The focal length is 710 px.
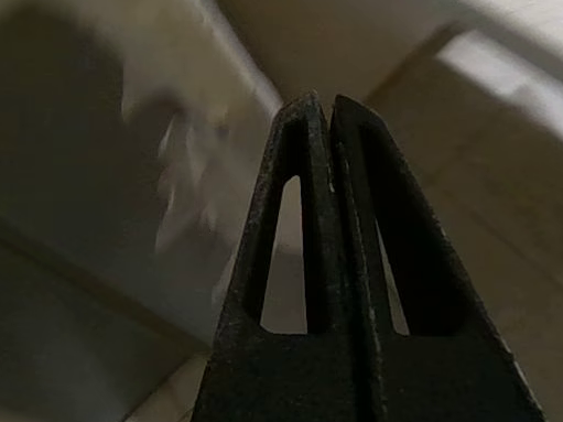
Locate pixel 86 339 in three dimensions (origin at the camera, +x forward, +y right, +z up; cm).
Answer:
(109.0, -29.6, -19.0)

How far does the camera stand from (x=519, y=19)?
0.398 m

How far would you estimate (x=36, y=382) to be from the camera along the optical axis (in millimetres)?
1079

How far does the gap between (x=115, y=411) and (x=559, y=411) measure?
0.718 meters

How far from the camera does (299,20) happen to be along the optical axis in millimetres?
1073

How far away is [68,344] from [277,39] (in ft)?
1.801

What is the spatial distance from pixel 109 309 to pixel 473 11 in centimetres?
80.5

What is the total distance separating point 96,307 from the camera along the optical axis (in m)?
1.060

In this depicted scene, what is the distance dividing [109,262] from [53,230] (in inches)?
4.95

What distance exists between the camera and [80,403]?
1.184m

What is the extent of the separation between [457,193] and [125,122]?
0.658 m

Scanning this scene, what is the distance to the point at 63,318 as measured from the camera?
3.367 ft

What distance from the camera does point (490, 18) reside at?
1.335ft

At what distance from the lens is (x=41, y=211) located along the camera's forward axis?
87.5cm

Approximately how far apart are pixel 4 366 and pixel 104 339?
0.157 meters

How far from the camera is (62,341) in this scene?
3.471 ft

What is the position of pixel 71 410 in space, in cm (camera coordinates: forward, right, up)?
(117.9, -34.2, -31.8)

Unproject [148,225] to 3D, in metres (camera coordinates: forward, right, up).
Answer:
(1.020, -0.192, -0.018)
